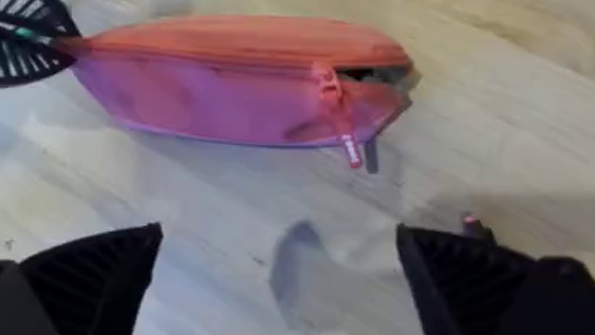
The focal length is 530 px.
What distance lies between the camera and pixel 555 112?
341 mm

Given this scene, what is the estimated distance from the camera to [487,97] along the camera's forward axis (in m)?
0.351

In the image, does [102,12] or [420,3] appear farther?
[102,12]

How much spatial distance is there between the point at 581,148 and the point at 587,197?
0.031m

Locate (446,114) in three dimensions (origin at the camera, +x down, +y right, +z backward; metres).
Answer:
(-0.035, 0.098, -0.356)

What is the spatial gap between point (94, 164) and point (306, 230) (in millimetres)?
180

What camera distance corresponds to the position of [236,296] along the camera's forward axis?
380mm

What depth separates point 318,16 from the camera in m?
0.380

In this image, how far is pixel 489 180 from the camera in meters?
0.347

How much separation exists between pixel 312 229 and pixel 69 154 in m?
0.208

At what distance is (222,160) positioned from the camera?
15.33 inches

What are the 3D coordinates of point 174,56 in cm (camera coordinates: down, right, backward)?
(-6.3, -7.0, -30.1)

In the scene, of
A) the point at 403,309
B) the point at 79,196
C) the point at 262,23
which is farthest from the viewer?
the point at 79,196

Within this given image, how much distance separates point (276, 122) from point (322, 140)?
36 mm

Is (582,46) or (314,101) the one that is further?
(582,46)

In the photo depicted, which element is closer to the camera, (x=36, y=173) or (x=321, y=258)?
(x=321, y=258)

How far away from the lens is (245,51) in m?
0.294

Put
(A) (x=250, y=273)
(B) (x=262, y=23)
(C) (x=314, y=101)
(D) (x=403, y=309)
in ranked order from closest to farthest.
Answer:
1. (C) (x=314, y=101)
2. (B) (x=262, y=23)
3. (D) (x=403, y=309)
4. (A) (x=250, y=273)

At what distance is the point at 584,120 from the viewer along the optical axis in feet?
1.108

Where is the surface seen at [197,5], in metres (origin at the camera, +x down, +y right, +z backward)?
(-0.123, -0.076, -0.402)

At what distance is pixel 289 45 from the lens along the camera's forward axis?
0.968ft

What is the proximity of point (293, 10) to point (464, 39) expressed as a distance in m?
0.120

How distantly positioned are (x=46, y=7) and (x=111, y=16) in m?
0.112
